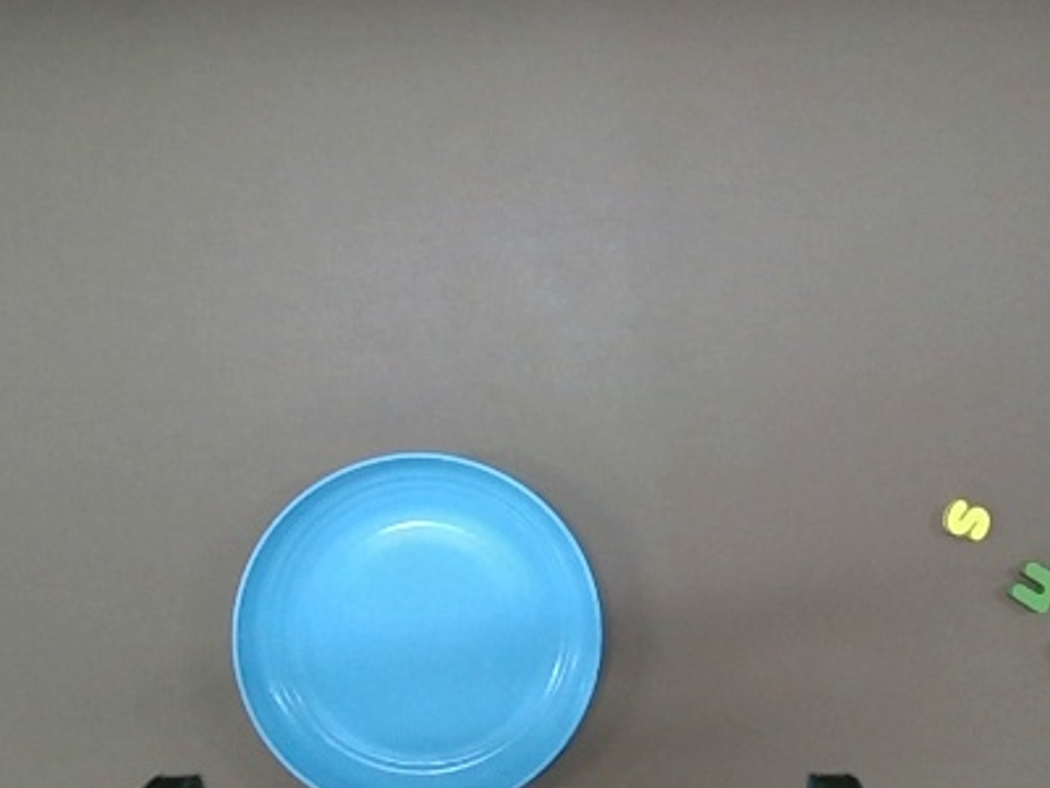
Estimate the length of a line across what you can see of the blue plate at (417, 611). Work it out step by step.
True span ~ 19.8 cm
Opposite edges: (234, 636), (600, 636)
Apparent span = 600 - 234 = 366 px
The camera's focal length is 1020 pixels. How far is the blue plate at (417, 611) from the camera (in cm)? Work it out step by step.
Distance from the camera = focal length * true span / apparent span = 1020 * 19.8 / 366 = 55.2 cm
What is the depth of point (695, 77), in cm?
58.1
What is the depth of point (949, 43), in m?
0.59
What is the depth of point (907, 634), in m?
0.58
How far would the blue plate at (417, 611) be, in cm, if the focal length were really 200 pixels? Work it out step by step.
Distance from the camera = focal length * true span / apparent span = 200 * 19.8 / 366 = 10.8 cm
